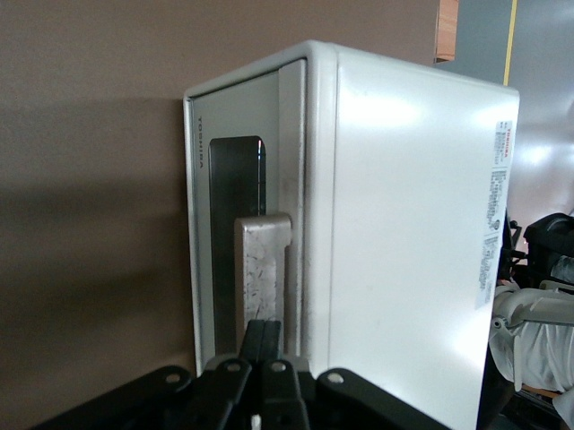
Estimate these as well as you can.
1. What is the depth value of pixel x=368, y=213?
about 18.2cm
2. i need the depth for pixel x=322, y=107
about 15.5cm
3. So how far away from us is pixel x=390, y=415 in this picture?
about 8.5cm
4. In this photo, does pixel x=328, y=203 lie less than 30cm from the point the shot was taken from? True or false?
true
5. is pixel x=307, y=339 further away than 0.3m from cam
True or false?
false
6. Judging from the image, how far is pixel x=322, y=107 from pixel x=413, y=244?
about 10.5cm
